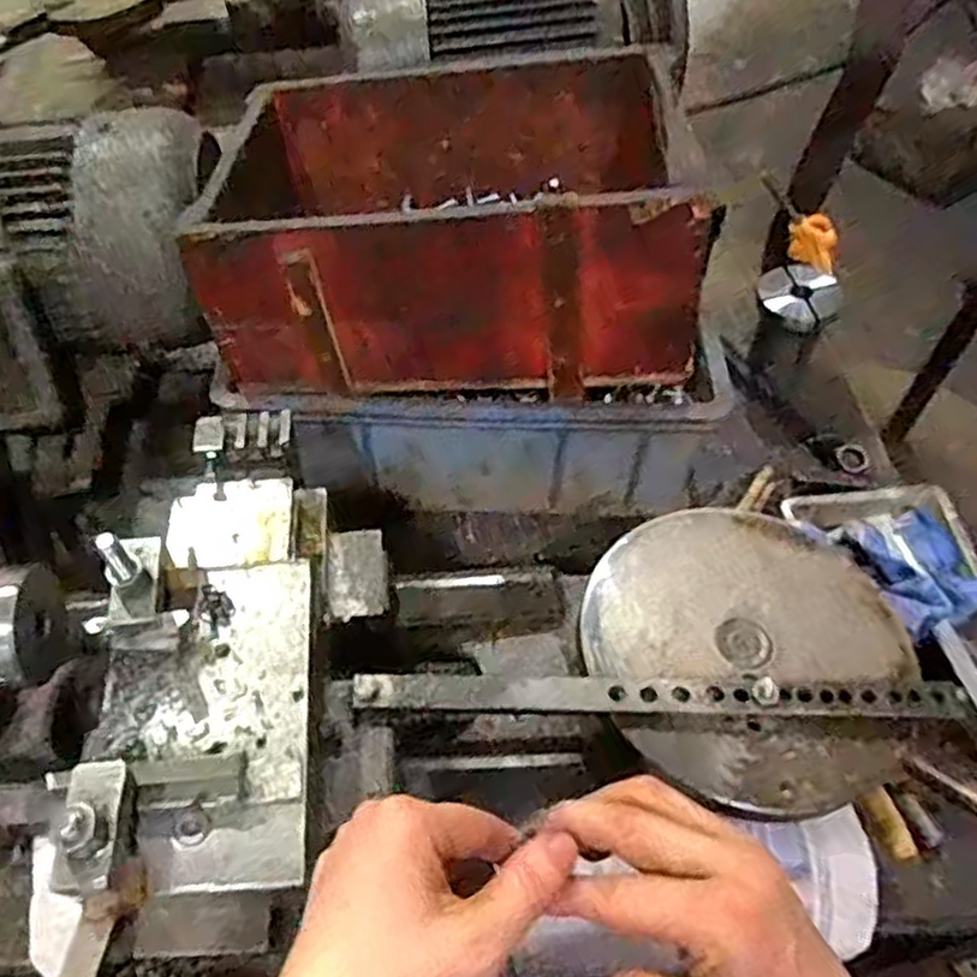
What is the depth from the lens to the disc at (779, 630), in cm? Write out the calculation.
Edge pixels: (582, 662), (917, 662)
Physical size across the view ≈ 20.4 cm
Apparent size = 917 − 582 = 335 px
Focal length ≈ 830 px
Depth = focal length × physical size ÷ apparent size = 830 × 20.4 ÷ 335 = 50.5 cm
